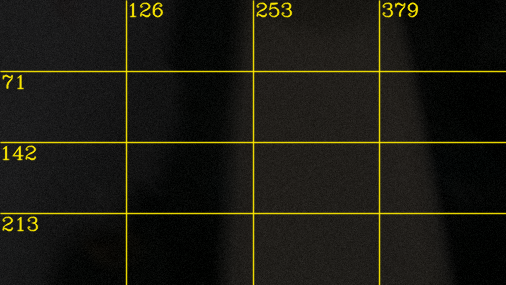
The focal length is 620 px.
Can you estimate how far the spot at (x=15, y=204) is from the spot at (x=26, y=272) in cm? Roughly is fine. That's roughly 3 cm.
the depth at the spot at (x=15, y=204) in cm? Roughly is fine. Depth: 22 cm.
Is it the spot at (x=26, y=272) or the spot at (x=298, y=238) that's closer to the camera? The closer one is the spot at (x=298, y=238).
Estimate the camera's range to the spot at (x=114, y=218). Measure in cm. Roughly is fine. Its depth is about 22 cm.
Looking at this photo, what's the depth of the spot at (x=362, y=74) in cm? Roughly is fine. The camera is 9 cm from the spot at (x=362, y=74).
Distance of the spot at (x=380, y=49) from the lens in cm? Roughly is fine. Close to 10 cm.
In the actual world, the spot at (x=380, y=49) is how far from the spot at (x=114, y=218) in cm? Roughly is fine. Close to 15 cm.
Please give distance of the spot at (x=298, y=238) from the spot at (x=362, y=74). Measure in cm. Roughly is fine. About 3 cm apart.
